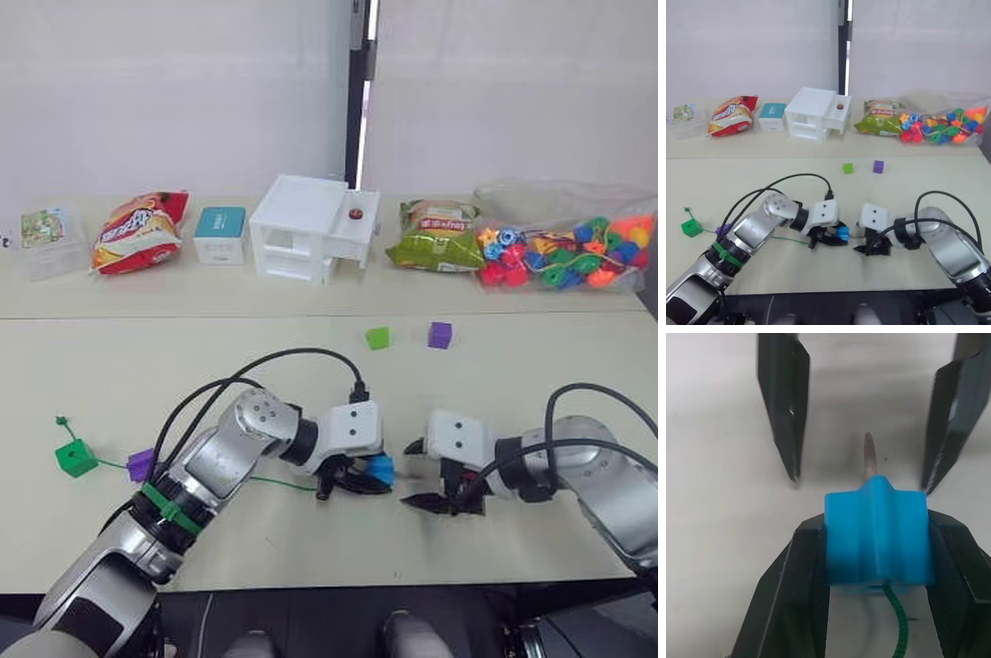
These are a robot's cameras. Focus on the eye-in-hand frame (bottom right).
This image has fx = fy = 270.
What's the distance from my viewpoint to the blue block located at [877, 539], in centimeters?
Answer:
~6.9 centimeters.
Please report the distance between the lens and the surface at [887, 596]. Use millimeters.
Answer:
~79 millimeters.
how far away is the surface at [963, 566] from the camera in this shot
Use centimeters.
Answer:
~5.9 centimeters.
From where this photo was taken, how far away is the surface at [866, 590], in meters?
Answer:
~0.084 meters.
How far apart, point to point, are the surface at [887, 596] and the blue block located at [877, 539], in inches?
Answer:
~0.9 inches.
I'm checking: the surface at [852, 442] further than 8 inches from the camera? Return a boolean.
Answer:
False
